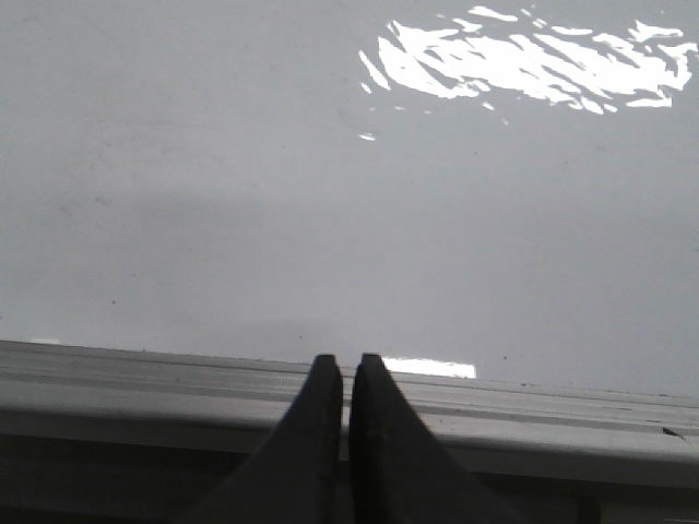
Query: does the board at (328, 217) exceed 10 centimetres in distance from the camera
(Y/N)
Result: Y
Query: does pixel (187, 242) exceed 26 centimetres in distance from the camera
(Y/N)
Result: N
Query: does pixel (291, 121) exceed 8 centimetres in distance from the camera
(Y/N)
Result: Y
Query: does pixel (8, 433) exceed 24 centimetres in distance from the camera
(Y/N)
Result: N
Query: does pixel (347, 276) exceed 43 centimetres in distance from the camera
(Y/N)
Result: N
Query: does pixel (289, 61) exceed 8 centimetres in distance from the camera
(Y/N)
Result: Y
